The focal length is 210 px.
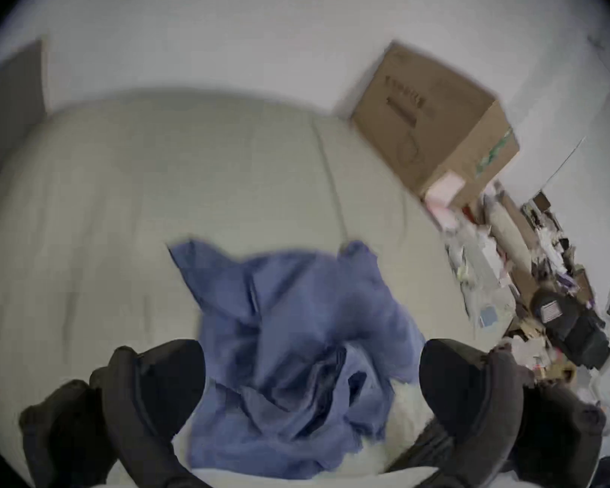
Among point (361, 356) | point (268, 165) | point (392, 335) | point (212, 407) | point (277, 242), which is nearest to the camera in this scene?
point (212, 407)

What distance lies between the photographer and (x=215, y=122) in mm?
548

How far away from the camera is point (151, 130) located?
0.436 m

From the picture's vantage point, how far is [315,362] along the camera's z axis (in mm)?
271

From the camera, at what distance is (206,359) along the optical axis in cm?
22.6

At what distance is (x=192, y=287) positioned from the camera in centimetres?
27.4

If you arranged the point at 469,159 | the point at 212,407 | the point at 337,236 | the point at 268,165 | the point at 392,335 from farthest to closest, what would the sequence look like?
1. the point at 469,159
2. the point at 268,165
3. the point at 337,236
4. the point at 392,335
5. the point at 212,407

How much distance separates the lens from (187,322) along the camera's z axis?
0.248 m

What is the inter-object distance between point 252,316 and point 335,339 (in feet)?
0.436

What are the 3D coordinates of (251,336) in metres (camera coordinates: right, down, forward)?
(-0.073, 0.124, 0.267)

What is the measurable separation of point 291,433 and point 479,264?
0.779m

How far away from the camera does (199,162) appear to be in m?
0.427

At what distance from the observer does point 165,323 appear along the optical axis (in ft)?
0.769

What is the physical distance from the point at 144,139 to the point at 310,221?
0.483 m

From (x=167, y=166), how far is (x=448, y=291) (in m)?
0.764

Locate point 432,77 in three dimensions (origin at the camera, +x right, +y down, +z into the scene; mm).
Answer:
(481, -642, 552)

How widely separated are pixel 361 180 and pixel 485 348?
0.648 meters

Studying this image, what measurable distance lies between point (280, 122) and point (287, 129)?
0.060 meters

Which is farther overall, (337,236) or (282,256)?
(337,236)

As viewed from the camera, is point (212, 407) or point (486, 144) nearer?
point (212, 407)

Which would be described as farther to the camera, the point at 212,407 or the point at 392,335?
the point at 392,335

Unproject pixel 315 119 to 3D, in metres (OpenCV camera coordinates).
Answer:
(0.044, -0.549, 0.840)

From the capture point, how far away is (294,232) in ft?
1.339
